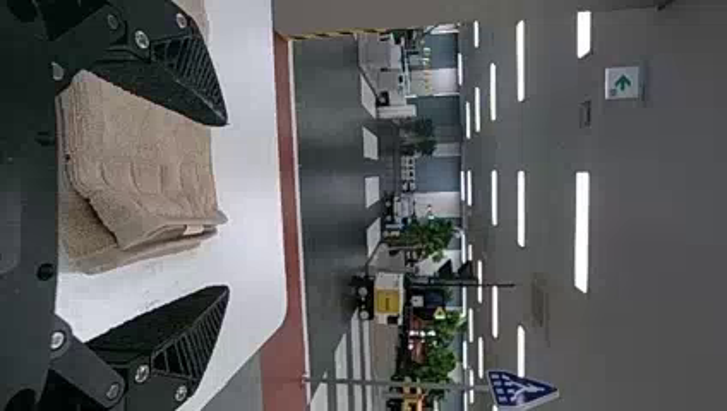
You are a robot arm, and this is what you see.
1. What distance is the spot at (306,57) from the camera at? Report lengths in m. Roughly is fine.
3.59 m
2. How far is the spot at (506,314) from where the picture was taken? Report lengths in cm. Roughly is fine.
758 cm
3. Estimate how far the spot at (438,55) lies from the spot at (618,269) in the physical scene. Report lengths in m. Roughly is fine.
8.14 m
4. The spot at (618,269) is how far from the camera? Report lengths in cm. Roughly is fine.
321 cm
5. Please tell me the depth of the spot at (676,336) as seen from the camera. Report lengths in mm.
2480 mm
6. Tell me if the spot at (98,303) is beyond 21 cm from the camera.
Yes
